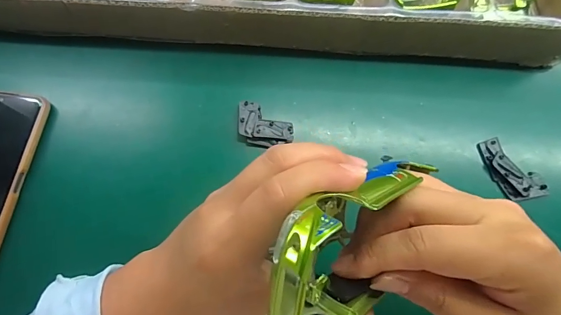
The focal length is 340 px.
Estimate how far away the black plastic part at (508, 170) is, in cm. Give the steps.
Edges: (477, 143), (539, 197)
Real size ≈ 6.6 cm
Size in the image = √((539 − 477)² + (197 − 143)²) = 82 px
Depth = focal length × real size / size in the image = 340 × 6.6 / 82 = 27.4 cm
